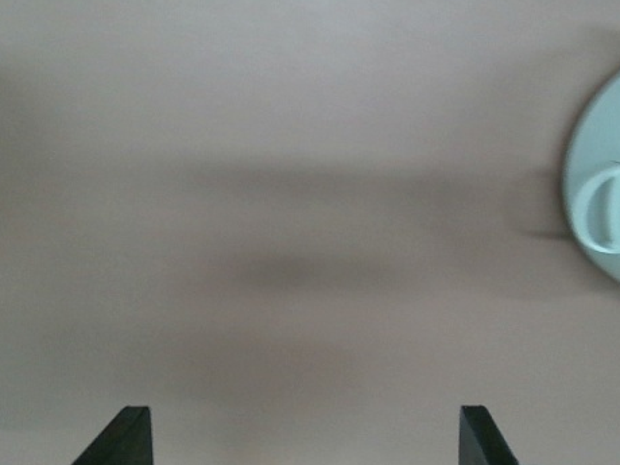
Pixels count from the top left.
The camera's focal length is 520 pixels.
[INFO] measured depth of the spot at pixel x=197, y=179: 52.1 centimetres
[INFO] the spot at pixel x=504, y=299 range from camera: 55.2 centimetres
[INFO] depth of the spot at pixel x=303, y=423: 60.3 centimetres
